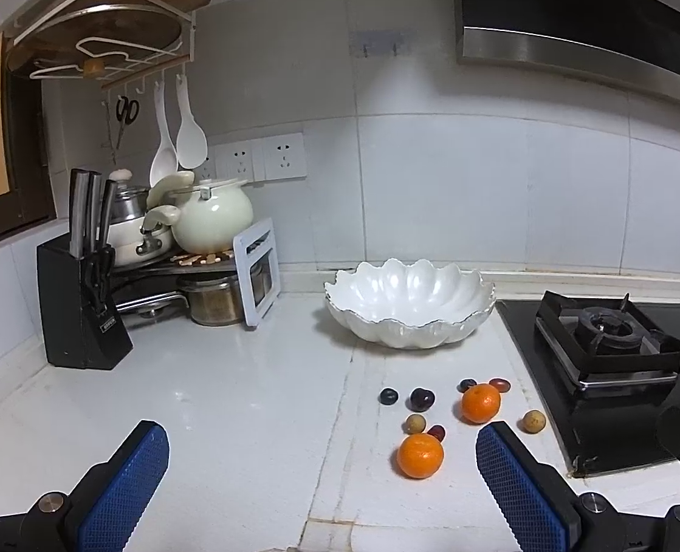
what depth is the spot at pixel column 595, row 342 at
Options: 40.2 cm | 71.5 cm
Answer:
40.2 cm
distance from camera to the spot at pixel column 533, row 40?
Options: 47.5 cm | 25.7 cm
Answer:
47.5 cm
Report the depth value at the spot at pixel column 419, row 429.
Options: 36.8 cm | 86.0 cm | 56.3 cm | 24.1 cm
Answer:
36.8 cm
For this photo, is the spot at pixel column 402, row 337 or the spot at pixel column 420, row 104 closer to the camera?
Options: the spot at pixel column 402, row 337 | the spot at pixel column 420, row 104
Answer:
the spot at pixel column 402, row 337
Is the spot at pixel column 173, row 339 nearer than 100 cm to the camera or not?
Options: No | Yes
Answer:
Yes
